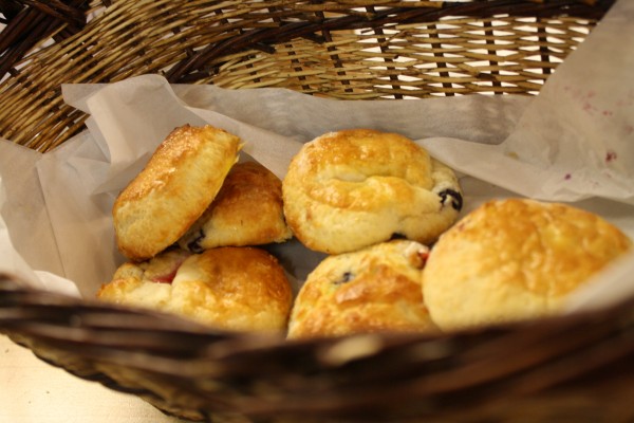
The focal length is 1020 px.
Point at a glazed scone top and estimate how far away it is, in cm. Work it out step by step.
Pixel: (209, 289)
Edge pixels: (101, 287), (292, 295)
Span in the image = √((292 − 101)² + (295 − 287)²) = 191 px
True span ≈ 7.9 cm
Depth = focal length × true span ÷ span in the image = 1020 × 7.9 ÷ 191 = 42.2 cm
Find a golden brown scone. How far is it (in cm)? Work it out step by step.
Pixel: (516, 262)
Edge pixels: (423, 290), (617, 228)
Span in the image = √((617 − 423)² + (290 − 228)²) = 204 px
True span ≈ 6.8 cm
Depth = focal length × true span ÷ span in the image = 1020 × 6.8 ÷ 204 = 34.0 cm
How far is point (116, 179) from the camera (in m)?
0.49
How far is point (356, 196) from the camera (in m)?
0.42
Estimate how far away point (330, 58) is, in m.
0.48
